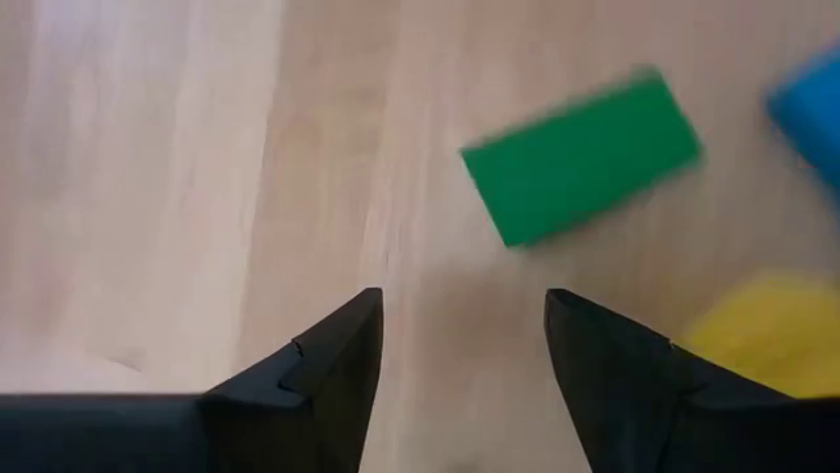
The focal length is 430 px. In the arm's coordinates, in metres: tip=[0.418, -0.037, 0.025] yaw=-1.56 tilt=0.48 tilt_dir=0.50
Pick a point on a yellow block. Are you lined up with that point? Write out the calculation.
Yellow block: at (769, 327)
Where the gripper would land: (477, 305)
Error right in the picture ~ 0.075 m
Error up in the picture ~ -0.004 m
Picture right, in the arm's axes = (cos(yaw), sin(yaw)) = (cos(-1.56), sin(-1.56)) = (0.011, -1.000)
Picture up, in the arm's axes = (-sin(yaw), cos(yaw)) = (1.000, 0.011)
Move = error right * picture right + error up * picture up = 0.075 * (0.011, -1.000) + (-0.004) * (1.000, 0.011) = (-0.003, -0.075) m
New position = tip + move = (0.418, -0.037) + (-0.003, -0.075) = (0.415, -0.112) m
Distance to move = sqrt((-0.003)**2 + (-0.075)**2) = 0.075 m
Lined up (within 0.02 m)? 0.075 >= 0.02, so no
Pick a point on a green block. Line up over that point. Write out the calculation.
Green block: at (586, 157)
Where the gripper would land: (477, 305)
Error right in the picture ~ 0.032 m
Error up in the picture ~ 0.043 m
Picture right, in the arm's axes = (cos(yaw), sin(yaw)) = (cos(-1.56), sin(-1.56)) = (0.011, -1.000)
Picture up, in the arm's axes = (-sin(yaw), cos(yaw)) = (1.000, 0.011)
Move = error right * picture right + error up * picture up = 0.032 * (0.011, -1.000) + 0.043 * (1.000, 0.011) = (0.043, -0.032) m
New position = tip + move = (0.418, -0.037) + (0.043, -0.032) = (0.461, -0.069) m
Distance to move = sqrt(0.043**2 + (-0.032)**2) = 0.054 m
Lined up already (within 0.02 m)? 0.054 >= 0.02, so no
